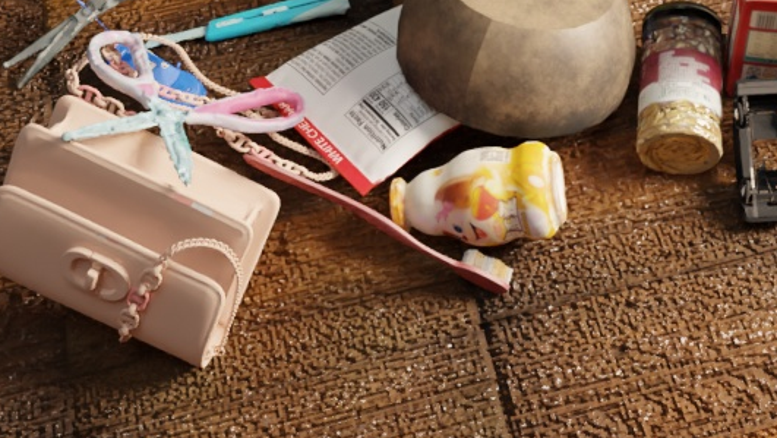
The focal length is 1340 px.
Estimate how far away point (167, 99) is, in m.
0.83
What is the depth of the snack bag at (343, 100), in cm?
91.0
